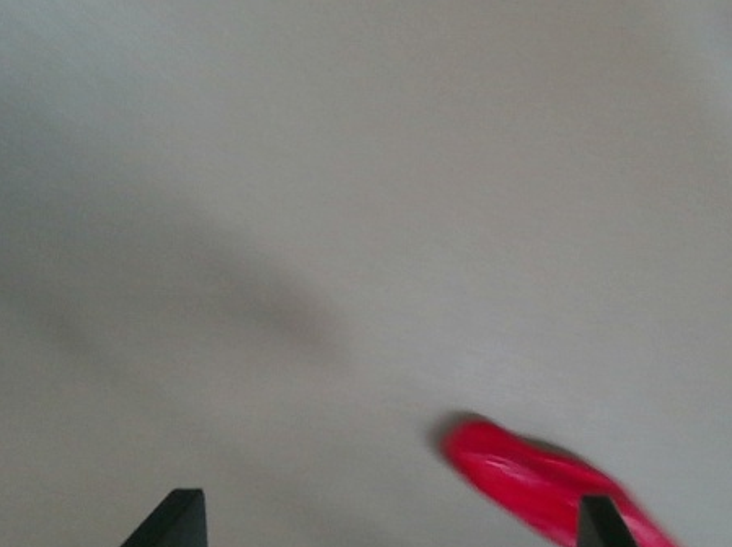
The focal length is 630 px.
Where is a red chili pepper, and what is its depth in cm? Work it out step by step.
Location: (537, 484)
Edges: (549, 537), (588, 466)
Span in pixels = √((588 - 549)² + (537 - 466)²) = 81 px
Real span ≈ 3.5 cm
Distance from the camera = focal length · real span / span in pixels = 630 · 3.5 / 81 = 27.2 cm
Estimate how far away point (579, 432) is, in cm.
29.9
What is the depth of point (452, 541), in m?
0.289
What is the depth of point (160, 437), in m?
0.258
